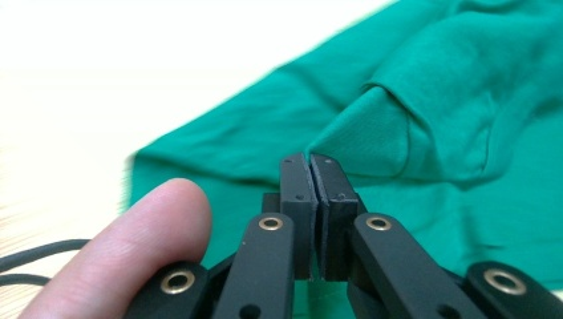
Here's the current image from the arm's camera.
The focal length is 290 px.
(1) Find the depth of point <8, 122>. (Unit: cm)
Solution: 20.3 centimeters
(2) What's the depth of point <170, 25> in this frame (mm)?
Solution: 269 millimeters
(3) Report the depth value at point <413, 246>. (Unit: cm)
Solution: 6.2 centimeters
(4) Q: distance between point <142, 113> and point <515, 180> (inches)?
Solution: 9.7 inches
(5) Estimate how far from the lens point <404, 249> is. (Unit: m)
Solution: 0.062 meters
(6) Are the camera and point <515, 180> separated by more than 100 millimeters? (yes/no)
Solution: yes
